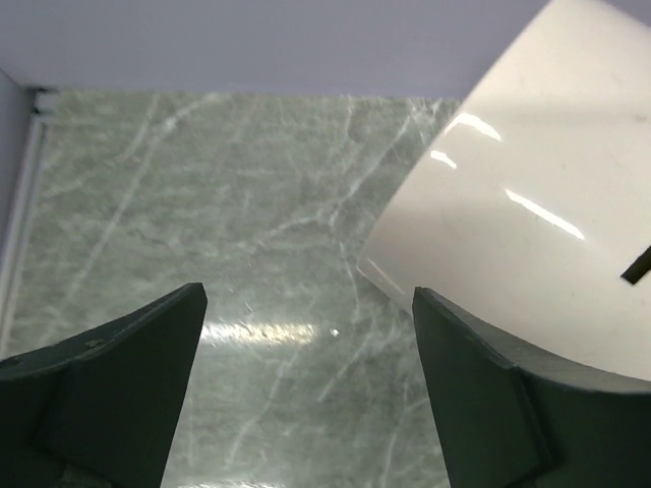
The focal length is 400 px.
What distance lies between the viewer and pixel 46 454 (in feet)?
0.223

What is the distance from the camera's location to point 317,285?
0.411 metres

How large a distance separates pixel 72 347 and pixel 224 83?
16.94 inches

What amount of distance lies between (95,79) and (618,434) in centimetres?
55.3

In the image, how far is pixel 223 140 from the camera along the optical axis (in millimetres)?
450

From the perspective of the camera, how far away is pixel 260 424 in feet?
1.235

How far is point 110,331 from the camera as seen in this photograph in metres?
0.097

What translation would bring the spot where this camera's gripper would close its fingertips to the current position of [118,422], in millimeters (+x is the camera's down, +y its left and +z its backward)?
(22, 41, 60)

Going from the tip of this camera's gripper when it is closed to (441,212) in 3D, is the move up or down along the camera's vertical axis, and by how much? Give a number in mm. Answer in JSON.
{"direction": "up", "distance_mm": 35}

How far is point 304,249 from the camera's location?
420 mm

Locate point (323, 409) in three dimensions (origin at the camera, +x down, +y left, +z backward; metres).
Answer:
(0.156, 0.000, -0.381)

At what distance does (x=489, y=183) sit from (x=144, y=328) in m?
0.161

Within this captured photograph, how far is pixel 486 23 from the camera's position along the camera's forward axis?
0.374m

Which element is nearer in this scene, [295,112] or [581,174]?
[581,174]

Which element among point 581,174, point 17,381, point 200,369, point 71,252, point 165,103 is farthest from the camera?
point 165,103

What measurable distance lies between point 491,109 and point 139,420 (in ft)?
0.619

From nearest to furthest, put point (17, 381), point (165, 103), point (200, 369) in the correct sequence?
1. point (17, 381)
2. point (200, 369)
3. point (165, 103)

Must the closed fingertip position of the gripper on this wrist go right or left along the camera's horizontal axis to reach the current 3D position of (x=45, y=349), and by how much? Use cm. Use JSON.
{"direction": "left", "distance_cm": 5.4}

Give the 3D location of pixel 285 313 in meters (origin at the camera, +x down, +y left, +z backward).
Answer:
(0.068, 0.039, -0.403)

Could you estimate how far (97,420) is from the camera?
8.1cm

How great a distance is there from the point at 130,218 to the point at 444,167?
0.351 metres

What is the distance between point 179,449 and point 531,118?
0.388 m

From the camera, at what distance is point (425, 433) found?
14.87 inches

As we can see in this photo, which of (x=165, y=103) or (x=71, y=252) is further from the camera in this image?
(x=165, y=103)

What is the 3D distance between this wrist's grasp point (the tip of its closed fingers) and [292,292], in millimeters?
262

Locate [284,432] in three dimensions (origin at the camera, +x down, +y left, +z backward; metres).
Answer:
(0.176, 0.038, -0.375)

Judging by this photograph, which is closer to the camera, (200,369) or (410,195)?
(410,195)
